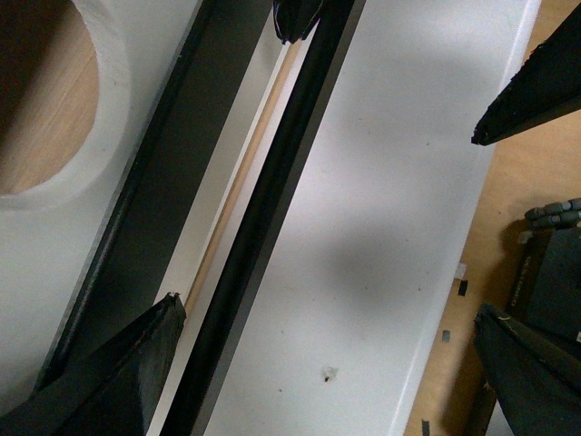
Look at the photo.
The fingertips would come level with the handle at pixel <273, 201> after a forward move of 0.6cm.
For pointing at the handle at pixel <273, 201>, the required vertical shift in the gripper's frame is up.
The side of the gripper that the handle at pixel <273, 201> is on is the left.
